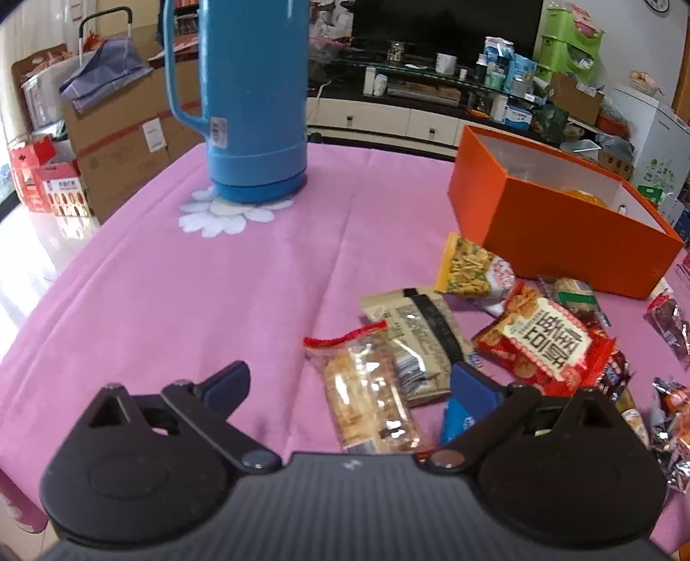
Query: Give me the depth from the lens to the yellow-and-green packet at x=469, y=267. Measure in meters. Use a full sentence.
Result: The yellow-and-green packet at x=469, y=267 has a depth from the camera of 0.268 meters.
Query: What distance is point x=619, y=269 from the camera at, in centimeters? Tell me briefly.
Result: The camera is separated from point x=619, y=269 by 27.7 centimeters.
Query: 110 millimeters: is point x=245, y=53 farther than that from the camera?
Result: Yes.
